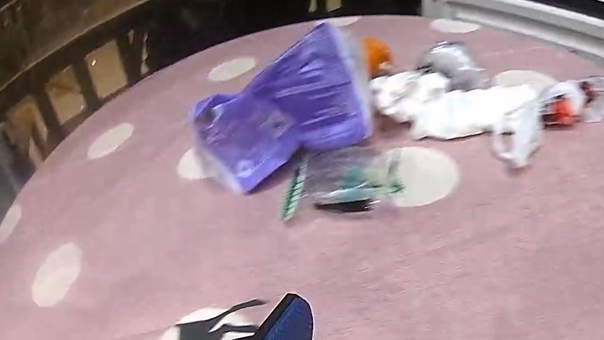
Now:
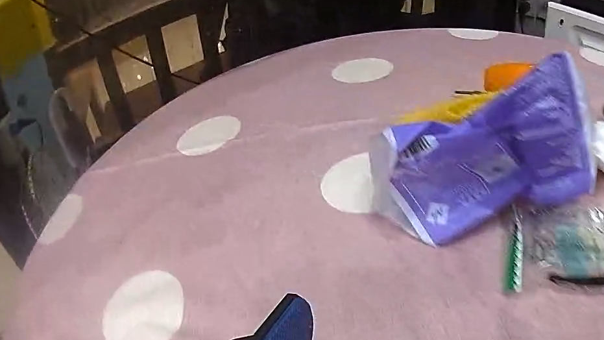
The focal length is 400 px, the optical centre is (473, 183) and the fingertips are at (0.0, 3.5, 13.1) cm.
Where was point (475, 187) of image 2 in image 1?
[268, 143]
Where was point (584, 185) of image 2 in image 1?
[358, 129]
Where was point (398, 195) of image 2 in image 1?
[214, 158]
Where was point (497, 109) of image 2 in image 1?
[264, 77]
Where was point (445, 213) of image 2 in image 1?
[250, 167]
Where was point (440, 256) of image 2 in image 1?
[247, 202]
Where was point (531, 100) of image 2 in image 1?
[298, 65]
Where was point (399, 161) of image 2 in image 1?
[203, 130]
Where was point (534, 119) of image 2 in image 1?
[294, 79]
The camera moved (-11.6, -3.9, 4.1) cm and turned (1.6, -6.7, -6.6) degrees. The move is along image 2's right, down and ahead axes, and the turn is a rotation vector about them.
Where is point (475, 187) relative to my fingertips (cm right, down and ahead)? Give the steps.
Match in image 1: (268, 143)
Lens distortion: too large to triangulate
Depth ≈ 23.5 cm
Right of the camera = (x - centre x) × depth / focal length = (475 - 473) × 23.5 / 400 = 0.1 cm
Down from the camera = (y - centre y) × depth / focal length = (187 - 183) × 23.5 / 400 = 0.2 cm
From the fingertips = (right, down, depth) - fingertips = (0.1, 0.2, 23.5) - (0.0, 3.5, 13.1) = (0.1, -3.3, 10.4) cm
Would the fingertips close on that exact spot? no
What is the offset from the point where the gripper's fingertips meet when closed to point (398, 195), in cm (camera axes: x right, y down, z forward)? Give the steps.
Match in image 1: (214, 158)
Lens distortion: too large to triangulate
Depth ≈ 23.3 cm
Right of the camera = (x - centre x) × depth / focal length = (398 - 473) × 23.3 / 400 = -4.4 cm
Down from the camera = (y - centre y) × depth / focal length = (195 - 183) × 23.3 / 400 = 0.7 cm
From the fingertips = (right, down, depth) - fingertips = (-4.4, 0.7, 23.3) - (0.0, 3.5, 13.1) = (-4.4, -2.8, 10.2) cm
Would the fingertips close on that exact spot? no
